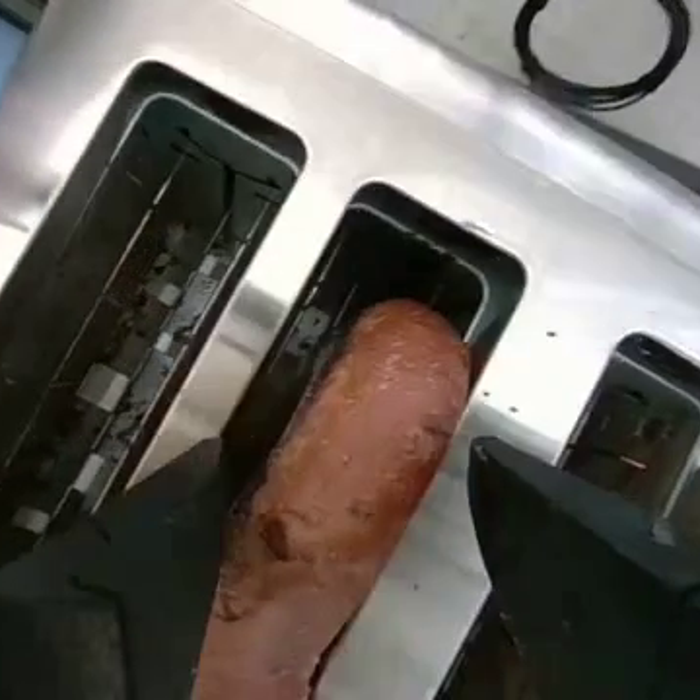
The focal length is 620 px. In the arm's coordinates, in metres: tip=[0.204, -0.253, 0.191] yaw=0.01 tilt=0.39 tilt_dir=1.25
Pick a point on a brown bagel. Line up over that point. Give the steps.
Brown bagel: at (360, 448)
Where the gripper would land: (345, 455)
Error right in the image ~ 0.002 m
Error up in the image ~ 0.001 m
Image right, in the arm's axes = (cos(yaw), sin(yaw)) = (cos(0.01), sin(0.01)) = (1.000, 0.010)
Image up, in the arm's axes = (-sin(yaw), cos(yaw)) = (-0.010, 1.000)
Move = error right * image right + error up * image up = 0.002 * (1.000, 0.010) + 0.001 * (-0.010, 1.000) = (0.002, 0.001) m
New position = tip + move = (0.204, -0.253) + (0.002, 0.001) = (0.206, -0.252) m
Length of the move = sqrt(0.002**2 + 0.001**2) = 0.002 m
Lined up to begin with (within 0.02 m)? 0.002 < 0.02, so yes
